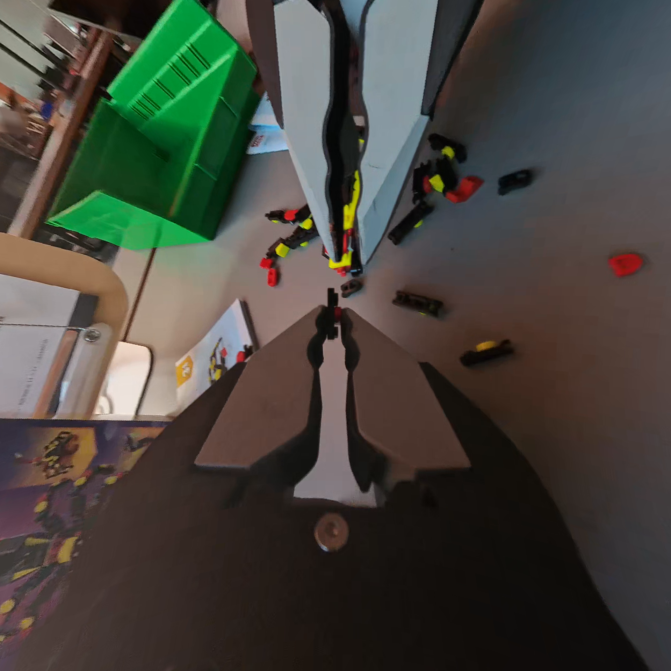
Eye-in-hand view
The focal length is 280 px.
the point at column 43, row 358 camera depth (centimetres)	23.6
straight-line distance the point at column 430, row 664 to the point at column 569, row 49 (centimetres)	24.5
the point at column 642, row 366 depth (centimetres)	10.1
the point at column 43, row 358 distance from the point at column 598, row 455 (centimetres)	36.6
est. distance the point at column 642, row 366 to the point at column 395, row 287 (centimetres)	10.7
